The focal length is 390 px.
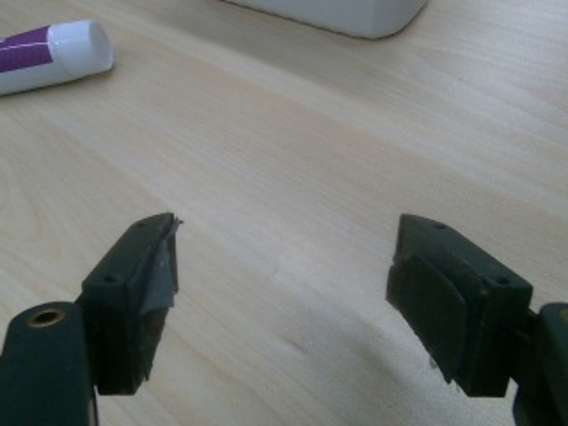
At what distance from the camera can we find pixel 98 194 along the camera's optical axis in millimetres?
172

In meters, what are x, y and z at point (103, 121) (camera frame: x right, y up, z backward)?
(-0.096, 0.049, -0.197)

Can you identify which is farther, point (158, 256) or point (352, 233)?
point (352, 233)

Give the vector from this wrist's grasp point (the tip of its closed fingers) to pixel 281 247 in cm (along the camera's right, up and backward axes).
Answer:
(0.0, -0.7, -4.0)

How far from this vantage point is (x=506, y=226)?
0.496ft

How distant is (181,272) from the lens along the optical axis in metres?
0.15

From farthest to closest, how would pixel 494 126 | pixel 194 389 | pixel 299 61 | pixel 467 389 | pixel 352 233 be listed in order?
1. pixel 299 61
2. pixel 494 126
3. pixel 352 233
4. pixel 194 389
5. pixel 467 389

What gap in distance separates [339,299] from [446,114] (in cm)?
10.2

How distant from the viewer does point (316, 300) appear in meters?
0.14

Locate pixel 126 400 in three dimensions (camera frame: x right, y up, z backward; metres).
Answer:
(-0.053, -0.063, -0.125)

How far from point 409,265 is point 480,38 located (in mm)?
171

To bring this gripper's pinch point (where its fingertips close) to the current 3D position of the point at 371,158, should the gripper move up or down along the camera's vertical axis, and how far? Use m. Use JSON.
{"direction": "up", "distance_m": 0.030}

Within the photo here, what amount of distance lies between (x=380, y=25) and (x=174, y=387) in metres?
0.20

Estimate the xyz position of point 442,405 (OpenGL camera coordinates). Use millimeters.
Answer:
(48, -58, -121)

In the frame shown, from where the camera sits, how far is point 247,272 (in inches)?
5.80

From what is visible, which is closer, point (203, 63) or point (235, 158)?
point (235, 158)

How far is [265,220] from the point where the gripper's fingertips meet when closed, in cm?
4.7

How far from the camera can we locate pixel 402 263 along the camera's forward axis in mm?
95

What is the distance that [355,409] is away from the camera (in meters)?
0.12

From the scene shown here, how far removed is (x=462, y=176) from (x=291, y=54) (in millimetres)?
112

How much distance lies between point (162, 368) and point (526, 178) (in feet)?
0.52

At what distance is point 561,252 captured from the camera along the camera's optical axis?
144mm

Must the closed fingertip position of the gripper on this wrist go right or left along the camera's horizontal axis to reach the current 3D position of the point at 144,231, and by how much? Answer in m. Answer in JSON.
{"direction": "left", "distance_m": 0.030}

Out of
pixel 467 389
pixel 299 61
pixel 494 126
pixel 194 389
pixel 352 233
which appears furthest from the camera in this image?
pixel 299 61

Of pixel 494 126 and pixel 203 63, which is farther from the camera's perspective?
pixel 203 63

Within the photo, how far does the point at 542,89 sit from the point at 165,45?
19.9 centimetres

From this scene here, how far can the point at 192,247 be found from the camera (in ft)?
0.51
